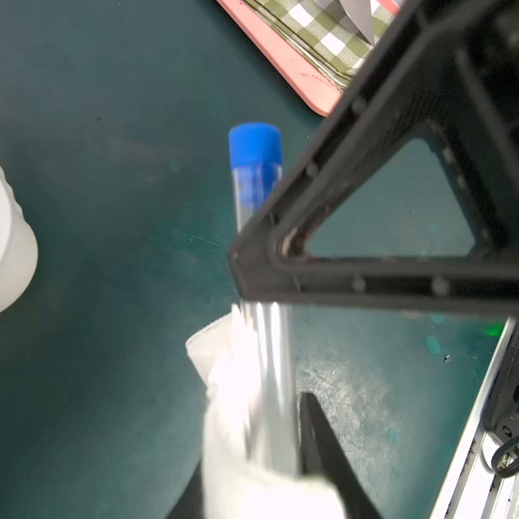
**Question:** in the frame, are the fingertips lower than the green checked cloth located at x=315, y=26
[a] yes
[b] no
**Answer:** [a]

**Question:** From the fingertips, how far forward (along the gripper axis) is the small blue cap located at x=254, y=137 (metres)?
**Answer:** 0.021 metres

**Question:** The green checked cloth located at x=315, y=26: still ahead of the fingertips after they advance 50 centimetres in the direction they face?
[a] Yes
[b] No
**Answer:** [b]

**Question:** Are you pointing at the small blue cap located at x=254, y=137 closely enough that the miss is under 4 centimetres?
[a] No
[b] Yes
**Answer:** [a]

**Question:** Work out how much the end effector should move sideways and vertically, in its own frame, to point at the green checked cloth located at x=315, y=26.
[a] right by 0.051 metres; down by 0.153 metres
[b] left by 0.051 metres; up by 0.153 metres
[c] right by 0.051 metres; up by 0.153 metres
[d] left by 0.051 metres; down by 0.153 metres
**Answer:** [c]

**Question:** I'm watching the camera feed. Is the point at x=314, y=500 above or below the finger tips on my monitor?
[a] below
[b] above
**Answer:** [a]

